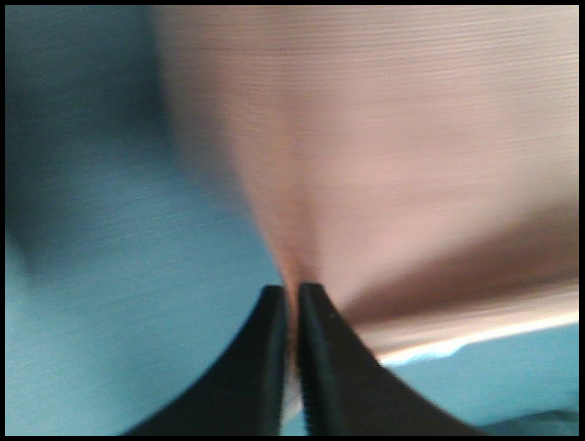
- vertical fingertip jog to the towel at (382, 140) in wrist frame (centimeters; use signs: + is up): 3.8
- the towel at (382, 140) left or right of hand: right
